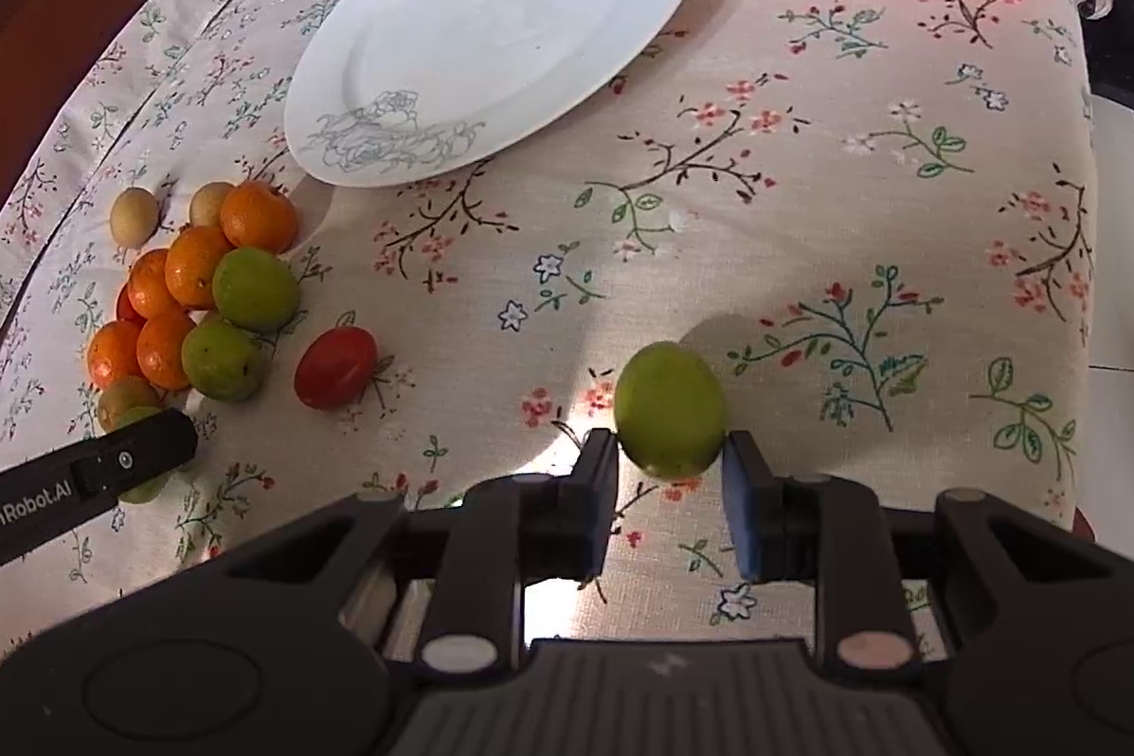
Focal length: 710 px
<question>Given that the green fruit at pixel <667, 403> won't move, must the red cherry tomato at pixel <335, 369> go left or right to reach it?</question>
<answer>right</answer>
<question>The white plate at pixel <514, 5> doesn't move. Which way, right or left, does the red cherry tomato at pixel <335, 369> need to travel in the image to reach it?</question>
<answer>right</answer>
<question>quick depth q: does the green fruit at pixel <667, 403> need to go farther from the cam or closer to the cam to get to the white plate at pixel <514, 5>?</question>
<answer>farther</answer>
